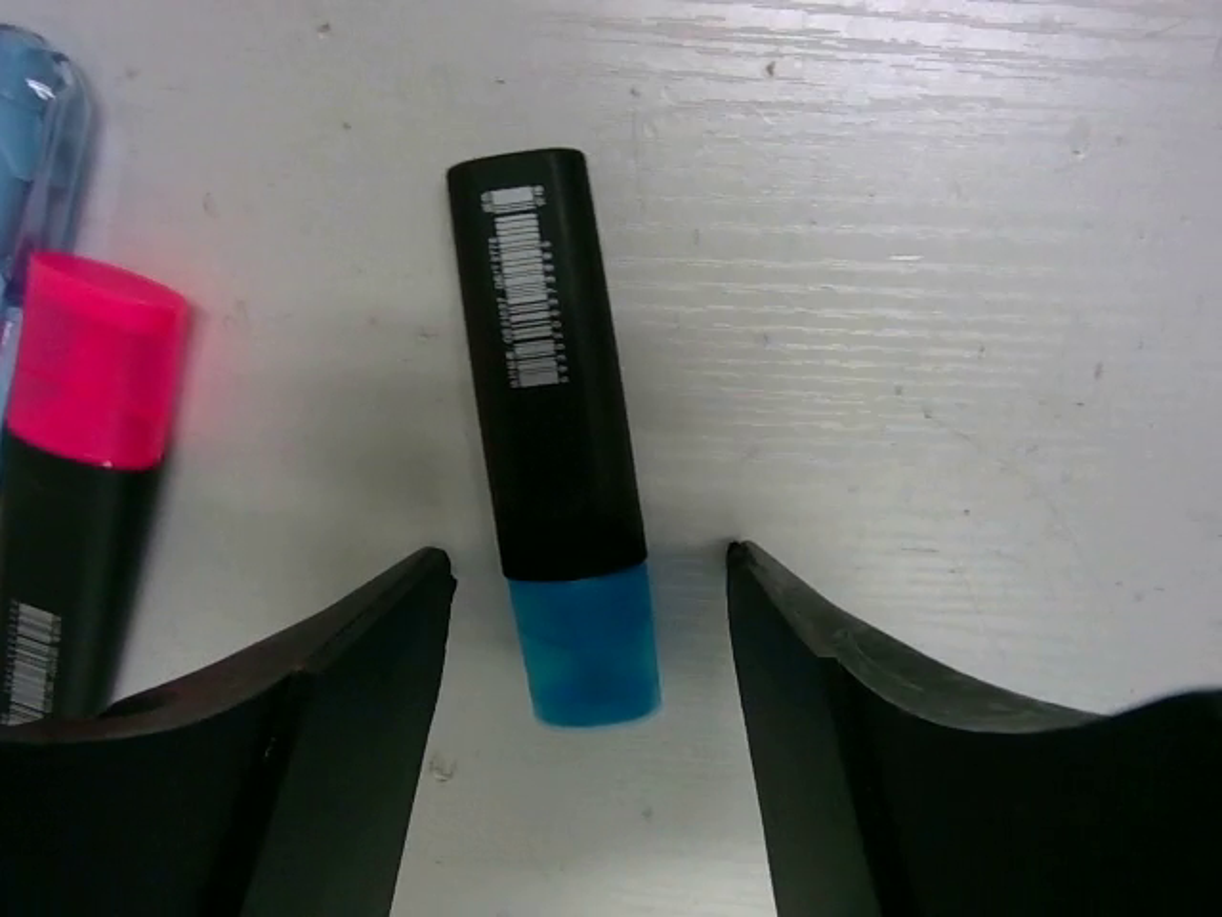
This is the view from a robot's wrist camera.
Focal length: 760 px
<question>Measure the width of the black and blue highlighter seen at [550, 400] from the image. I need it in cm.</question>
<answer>about 2.6 centimeters</answer>
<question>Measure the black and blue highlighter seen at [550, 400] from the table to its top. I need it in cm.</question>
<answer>about 1.6 centimeters</answer>
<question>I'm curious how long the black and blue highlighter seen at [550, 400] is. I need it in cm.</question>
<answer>about 10.5 centimeters</answer>
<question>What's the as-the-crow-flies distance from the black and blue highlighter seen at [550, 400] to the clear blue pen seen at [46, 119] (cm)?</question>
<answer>about 9.8 centimeters</answer>
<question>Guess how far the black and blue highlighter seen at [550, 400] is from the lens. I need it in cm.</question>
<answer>about 13.2 centimeters</answer>
